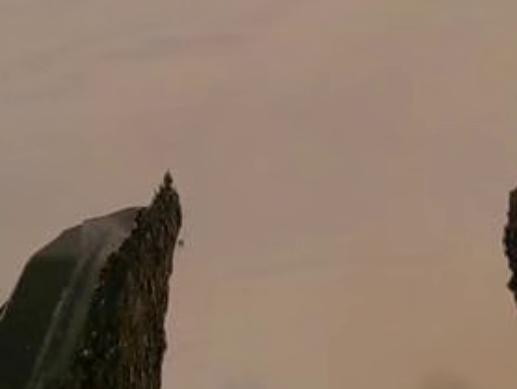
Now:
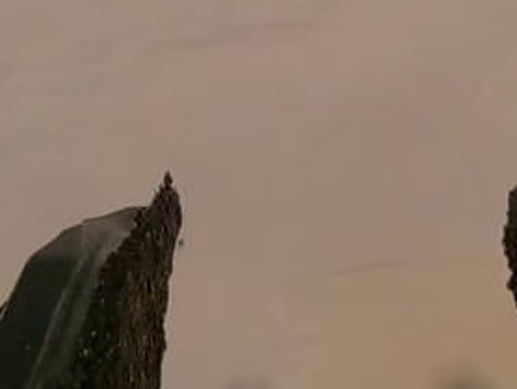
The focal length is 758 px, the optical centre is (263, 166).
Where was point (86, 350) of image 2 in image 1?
on the gripper
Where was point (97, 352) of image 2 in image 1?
on the gripper
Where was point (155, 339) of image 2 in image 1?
on the gripper
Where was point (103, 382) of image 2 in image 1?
on the gripper
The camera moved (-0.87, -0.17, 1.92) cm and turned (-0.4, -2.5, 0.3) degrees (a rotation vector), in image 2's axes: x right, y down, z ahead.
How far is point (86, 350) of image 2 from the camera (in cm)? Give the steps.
Same point in image 1: it moves with the camera, so can't triangulate
Depth ~ 6.7 cm
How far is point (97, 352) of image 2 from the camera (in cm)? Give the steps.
Same point in image 1: it moves with the camera, so can't triangulate
Depth ~ 7.0 cm
